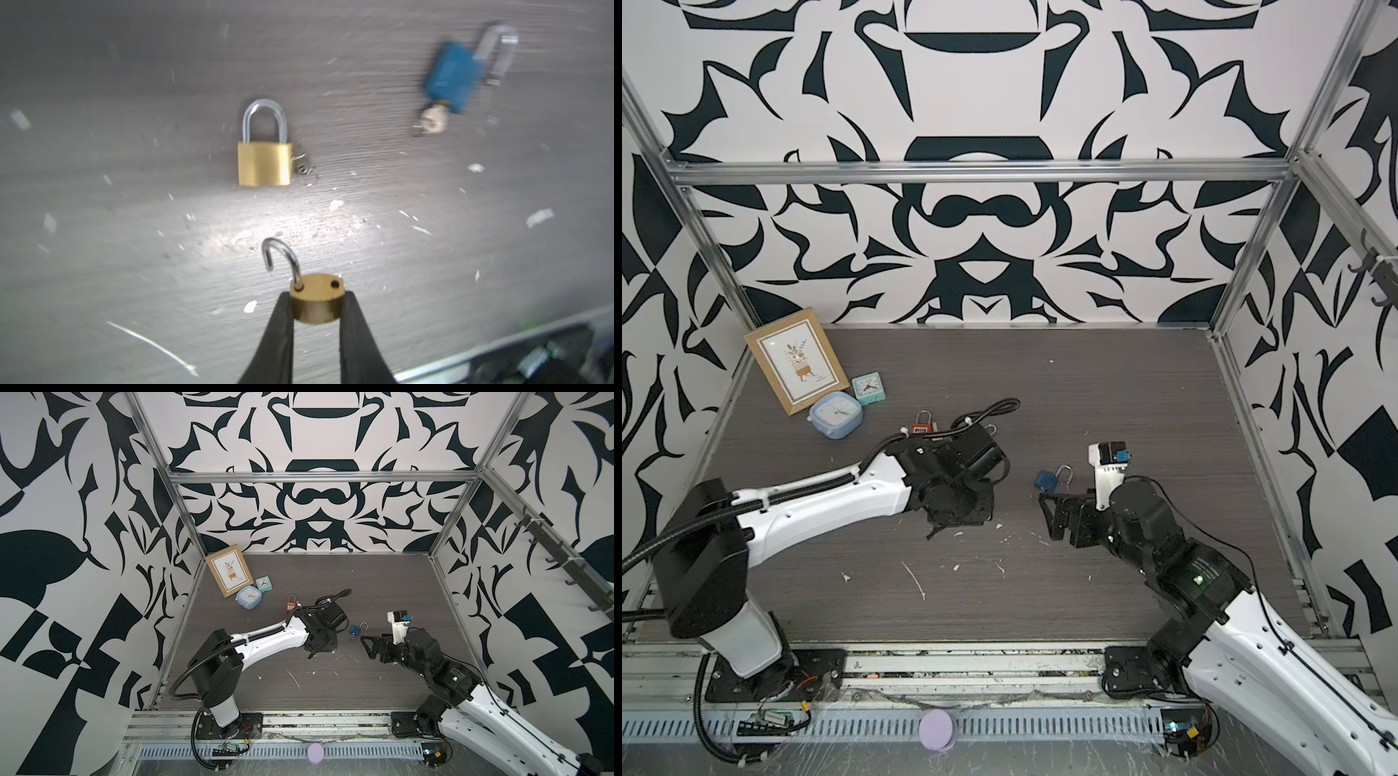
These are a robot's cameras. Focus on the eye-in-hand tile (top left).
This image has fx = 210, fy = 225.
**Question:** For a 2 cm opening, is the bigger brass lock at pixel (265,162) narrow enough? True or false?
**Answer:** false

**Question:** Which has the larger depth value, the small brass lock at pixel (315,292) or the blue lock at pixel (451,79)?
**Answer:** blue lock

**Question:** How far away does the bigger brass lock at pixel (265,162) sit from the point where this was shot (centimetres)? Just the number.
**Answer:** 14.4

